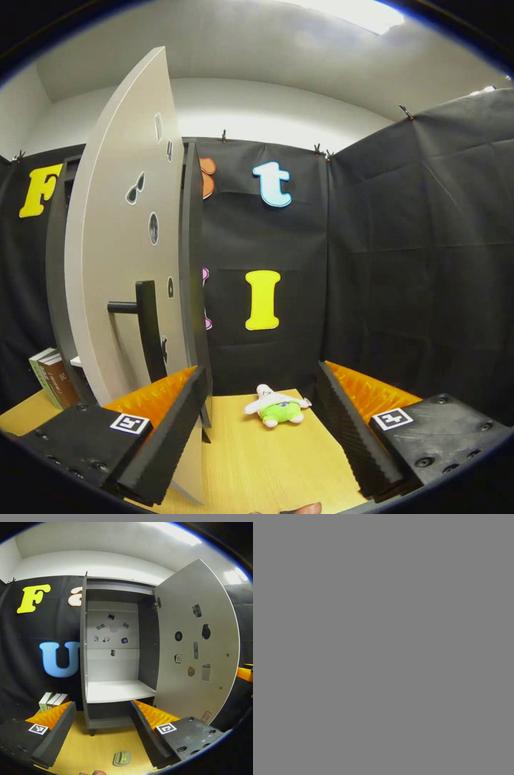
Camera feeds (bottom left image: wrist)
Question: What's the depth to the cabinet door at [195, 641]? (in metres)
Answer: Depth: 0.327 metres.

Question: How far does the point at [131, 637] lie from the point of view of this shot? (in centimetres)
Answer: Somewhere near 79.8 centimetres.

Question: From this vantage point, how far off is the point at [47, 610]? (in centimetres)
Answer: About 66.7 centimetres from the camera.

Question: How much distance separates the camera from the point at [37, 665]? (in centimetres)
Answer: Around 63.5 centimetres.

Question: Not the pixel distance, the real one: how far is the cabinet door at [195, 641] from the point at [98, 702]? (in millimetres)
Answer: Around 459 millimetres.

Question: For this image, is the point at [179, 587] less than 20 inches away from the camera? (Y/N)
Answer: Y

